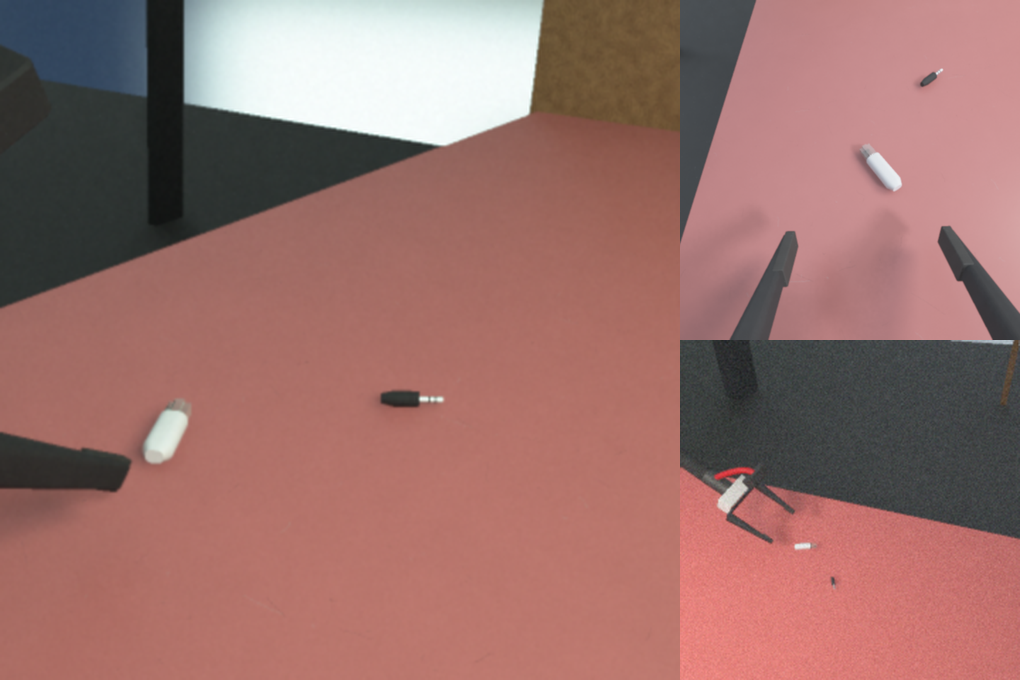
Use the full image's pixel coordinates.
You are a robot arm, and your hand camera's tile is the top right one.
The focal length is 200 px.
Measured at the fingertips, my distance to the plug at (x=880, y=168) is 0.07 m.
